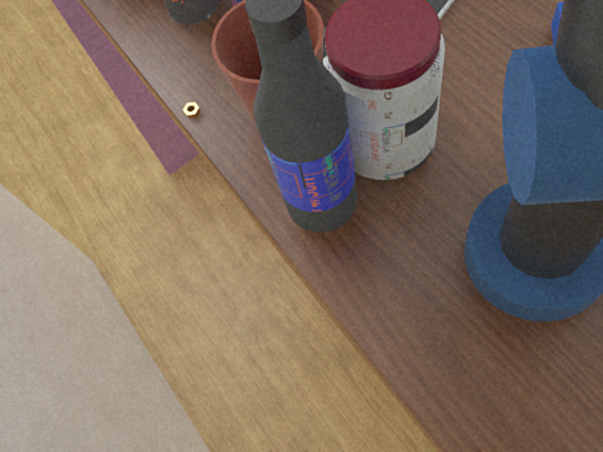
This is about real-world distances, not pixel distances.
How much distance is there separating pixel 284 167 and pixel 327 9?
0.255 m

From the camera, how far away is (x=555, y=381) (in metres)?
0.449

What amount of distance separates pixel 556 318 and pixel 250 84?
0.278m

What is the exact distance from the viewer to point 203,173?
1.636m

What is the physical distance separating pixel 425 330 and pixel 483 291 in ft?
0.167

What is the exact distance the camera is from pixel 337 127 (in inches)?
15.77

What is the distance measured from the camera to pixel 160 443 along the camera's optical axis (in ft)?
3.382

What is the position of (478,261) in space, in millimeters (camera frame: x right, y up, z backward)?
(125, -25, -457)

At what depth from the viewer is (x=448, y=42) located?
579 mm

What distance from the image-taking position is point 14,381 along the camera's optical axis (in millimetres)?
657

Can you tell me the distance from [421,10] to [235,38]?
16.3 centimetres

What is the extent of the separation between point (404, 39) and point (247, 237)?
115.4cm

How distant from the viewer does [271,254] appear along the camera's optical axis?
151.6cm

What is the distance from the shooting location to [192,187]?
162.3 centimetres

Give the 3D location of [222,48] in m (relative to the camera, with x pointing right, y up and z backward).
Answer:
(-0.063, 0.142, -0.502)

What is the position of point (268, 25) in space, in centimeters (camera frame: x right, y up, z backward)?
(-1.7, 10.2, -32.0)

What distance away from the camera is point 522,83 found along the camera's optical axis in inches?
12.18

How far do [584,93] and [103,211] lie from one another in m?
1.493
